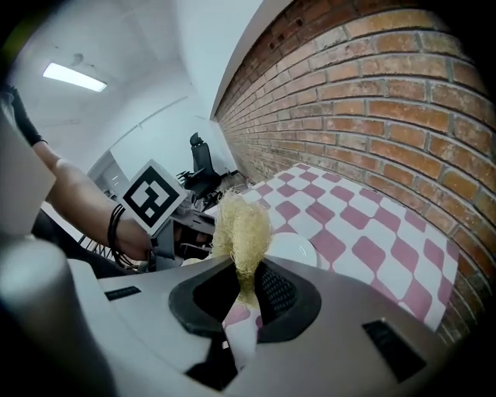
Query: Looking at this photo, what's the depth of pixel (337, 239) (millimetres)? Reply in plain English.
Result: The z-distance from the camera to pixel (337, 239) is 247 millimetres.
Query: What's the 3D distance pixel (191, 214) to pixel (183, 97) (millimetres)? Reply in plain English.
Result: The distance of pixel (191, 214) from pixel (183, 97) is about 3108 millimetres.
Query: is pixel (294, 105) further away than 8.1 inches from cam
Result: Yes
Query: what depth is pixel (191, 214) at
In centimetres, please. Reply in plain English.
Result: In camera coordinates, pixel (191, 214) has a depth of 16.4 centimetres.
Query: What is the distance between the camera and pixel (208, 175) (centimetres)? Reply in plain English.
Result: The distance between the lens and pixel (208, 175) is 170.8 centimetres.
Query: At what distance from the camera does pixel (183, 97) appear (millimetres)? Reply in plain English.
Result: Pixel (183, 97) has a depth from the camera of 1929 millimetres.
